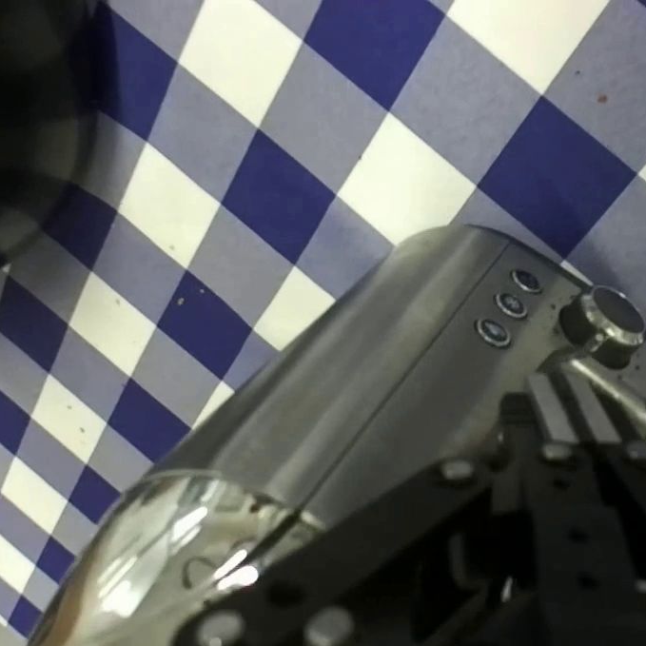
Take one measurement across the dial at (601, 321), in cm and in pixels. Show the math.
Real size ≈ 2.5 cm
Edge pixels: (572, 301), (639, 348)
Apparent size = sqrt((639 - 572)^2 + (348 - 301)^2) = 82 px
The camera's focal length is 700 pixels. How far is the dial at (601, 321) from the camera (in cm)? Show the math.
Depth = focal length * real size / apparent size = 700 * 2.5 / 82 = 21.3 cm
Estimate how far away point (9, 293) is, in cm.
38.6
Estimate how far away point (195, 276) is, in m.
0.336
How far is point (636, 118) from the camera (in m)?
0.240
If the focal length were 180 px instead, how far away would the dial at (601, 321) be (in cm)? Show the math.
Depth = focal length * real size / apparent size = 180 * 2.5 / 82 = 5.5 cm
